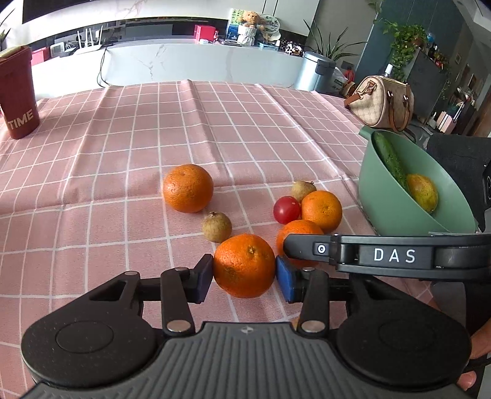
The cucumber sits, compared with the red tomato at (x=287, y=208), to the right in the photo.
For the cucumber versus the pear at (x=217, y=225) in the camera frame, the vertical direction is up.
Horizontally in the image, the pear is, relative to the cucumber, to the left.
